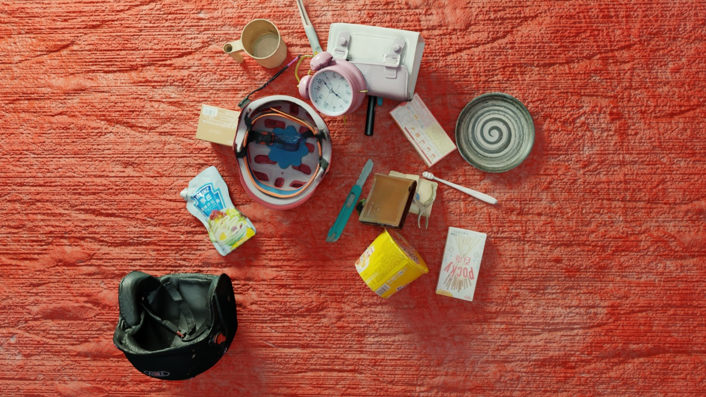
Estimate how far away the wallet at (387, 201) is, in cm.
108.9
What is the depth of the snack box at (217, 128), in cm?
112.9
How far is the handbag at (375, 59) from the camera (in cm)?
109.2
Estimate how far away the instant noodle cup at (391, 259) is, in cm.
110.8
